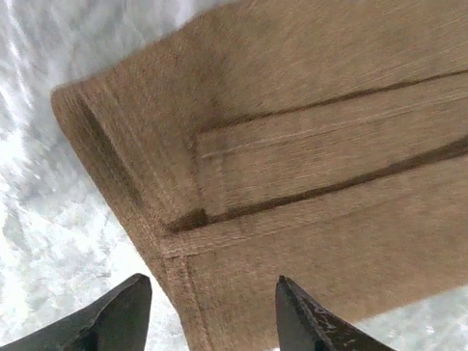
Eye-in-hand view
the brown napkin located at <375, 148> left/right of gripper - right
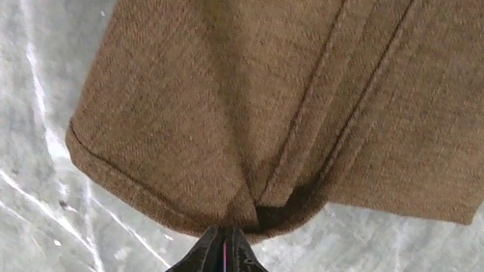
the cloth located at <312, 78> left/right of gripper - right
